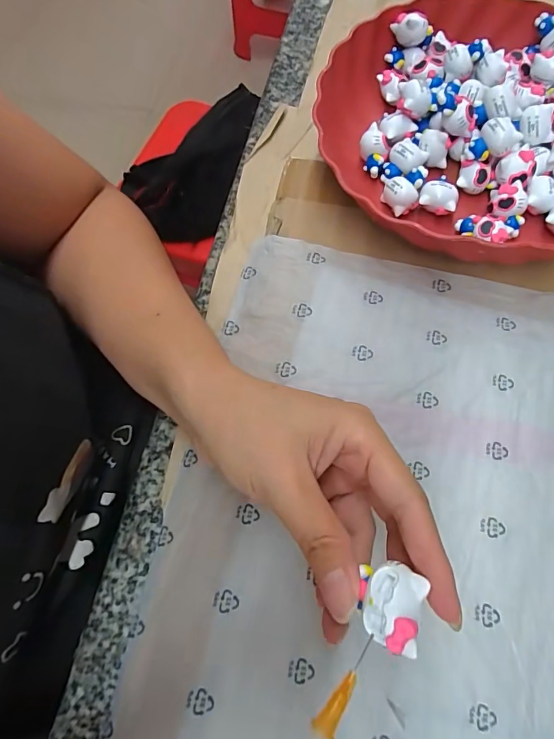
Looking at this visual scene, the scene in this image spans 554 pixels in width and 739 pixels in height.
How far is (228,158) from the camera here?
516 millimetres

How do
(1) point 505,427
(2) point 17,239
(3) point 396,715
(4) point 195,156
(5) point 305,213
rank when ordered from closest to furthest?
(3) point 396,715, (1) point 505,427, (2) point 17,239, (5) point 305,213, (4) point 195,156

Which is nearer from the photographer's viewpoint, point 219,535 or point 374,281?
point 219,535

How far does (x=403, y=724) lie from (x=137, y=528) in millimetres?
157

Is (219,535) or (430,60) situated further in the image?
(430,60)

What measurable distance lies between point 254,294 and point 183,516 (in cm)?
12.9

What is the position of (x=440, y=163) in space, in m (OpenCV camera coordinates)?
(0.118, -0.149, 0.272)

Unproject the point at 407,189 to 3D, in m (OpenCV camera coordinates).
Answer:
(0.089, -0.121, 0.259)

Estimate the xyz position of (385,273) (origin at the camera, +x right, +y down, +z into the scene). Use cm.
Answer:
(7.3, -6.5, 26.3)

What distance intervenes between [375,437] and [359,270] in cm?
13.1

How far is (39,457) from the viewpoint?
0.232 m

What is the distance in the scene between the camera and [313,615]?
21.9 cm

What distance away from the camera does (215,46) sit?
1672mm

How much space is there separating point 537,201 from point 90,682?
36.4 cm

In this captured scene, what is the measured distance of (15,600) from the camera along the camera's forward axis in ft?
0.809

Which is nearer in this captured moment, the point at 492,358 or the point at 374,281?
the point at 492,358

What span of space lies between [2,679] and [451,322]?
0.297 meters

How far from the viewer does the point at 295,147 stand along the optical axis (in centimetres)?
30.9

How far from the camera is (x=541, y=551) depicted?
0.213 meters

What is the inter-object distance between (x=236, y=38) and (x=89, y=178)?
64.02 inches

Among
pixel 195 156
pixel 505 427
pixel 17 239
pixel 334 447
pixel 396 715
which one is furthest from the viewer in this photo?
pixel 195 156

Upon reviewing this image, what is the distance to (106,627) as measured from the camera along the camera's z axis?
24.4 centimetres

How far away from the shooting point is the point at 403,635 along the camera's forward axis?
0.151 meters
